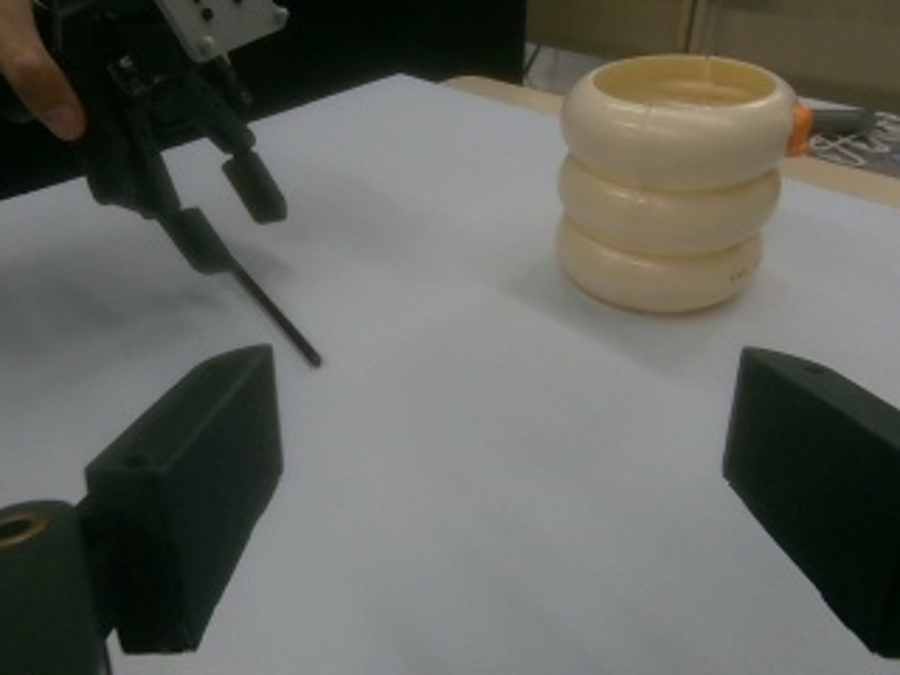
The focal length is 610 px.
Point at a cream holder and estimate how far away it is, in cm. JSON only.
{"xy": [676, 119], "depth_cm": 24.1}
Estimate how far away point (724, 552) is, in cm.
20.0
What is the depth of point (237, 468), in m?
0.081
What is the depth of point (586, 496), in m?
0.221
